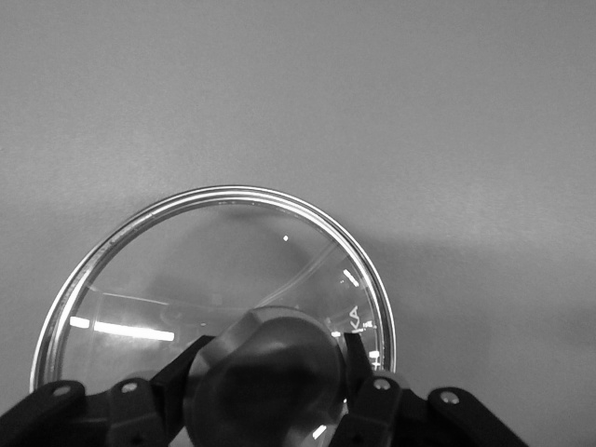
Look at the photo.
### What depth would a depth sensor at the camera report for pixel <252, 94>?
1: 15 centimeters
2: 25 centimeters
2

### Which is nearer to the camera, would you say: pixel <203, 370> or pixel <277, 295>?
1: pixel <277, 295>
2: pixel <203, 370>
2

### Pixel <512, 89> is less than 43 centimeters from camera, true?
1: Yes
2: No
1

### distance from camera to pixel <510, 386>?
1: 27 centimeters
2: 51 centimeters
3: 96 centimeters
1

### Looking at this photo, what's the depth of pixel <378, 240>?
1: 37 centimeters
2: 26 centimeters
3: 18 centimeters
2

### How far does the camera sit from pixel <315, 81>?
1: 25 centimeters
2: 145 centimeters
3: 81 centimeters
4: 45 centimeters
1

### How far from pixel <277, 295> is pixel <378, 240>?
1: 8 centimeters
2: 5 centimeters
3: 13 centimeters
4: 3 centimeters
1

